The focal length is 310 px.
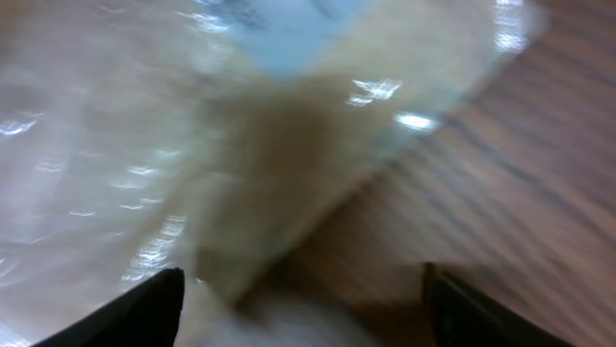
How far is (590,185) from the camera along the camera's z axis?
0.094 meters

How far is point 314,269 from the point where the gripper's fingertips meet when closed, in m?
0.011

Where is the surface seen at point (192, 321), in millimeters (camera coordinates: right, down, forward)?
(-40, 54, 111)

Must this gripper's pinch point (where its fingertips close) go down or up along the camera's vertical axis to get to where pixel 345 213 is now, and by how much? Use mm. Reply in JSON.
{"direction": "up", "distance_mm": 21}

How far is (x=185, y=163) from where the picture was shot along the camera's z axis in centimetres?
11.1

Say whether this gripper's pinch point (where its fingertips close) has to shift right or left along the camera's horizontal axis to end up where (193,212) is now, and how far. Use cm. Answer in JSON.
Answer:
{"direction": "left", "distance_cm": 3.9}

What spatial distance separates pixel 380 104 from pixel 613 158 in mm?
71

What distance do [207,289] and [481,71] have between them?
117 millimetres

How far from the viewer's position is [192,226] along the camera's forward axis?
0.364 feet

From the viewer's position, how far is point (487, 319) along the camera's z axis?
65 mm

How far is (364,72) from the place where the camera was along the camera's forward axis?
0.102 m

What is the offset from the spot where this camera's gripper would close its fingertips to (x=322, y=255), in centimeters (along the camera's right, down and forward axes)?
(0.6, -0.7, 1.0)

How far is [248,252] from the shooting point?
0.108m

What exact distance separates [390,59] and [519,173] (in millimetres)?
54

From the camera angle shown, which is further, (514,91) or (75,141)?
(75,141)

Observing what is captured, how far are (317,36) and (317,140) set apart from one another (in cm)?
3.5

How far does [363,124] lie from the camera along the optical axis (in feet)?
0.337

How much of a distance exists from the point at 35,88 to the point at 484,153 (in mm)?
164

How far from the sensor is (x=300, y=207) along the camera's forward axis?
10.5 centimetres

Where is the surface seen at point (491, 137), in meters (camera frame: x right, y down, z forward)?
(0.058, -0.011, 0.097)

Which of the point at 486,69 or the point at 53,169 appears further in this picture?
the point at 53,169

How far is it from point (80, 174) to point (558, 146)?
0.164 metres

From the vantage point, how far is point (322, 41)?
0.341 ft

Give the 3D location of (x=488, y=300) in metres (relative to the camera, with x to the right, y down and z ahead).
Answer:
(0.043, 0.030, 0.072)
